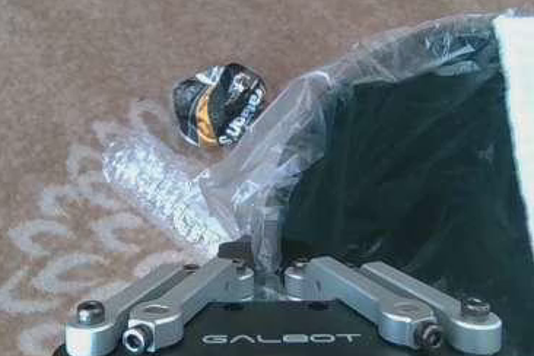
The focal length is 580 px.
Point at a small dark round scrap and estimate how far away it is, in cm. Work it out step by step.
Position in the image: (219, 102)
Edge pixels: (174, 114), (264, 98)
Apparent size = sqrt((264 - 174)^2 + (114 - 98)^2) = 91 px
Physical size ≈ 9.4 cm
Distance from the camera = focal length * physical size / apparent size = 580 * 9.4 / 91 = 59.9 cm
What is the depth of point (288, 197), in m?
0.180
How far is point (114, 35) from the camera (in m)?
0.686
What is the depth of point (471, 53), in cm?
22.3
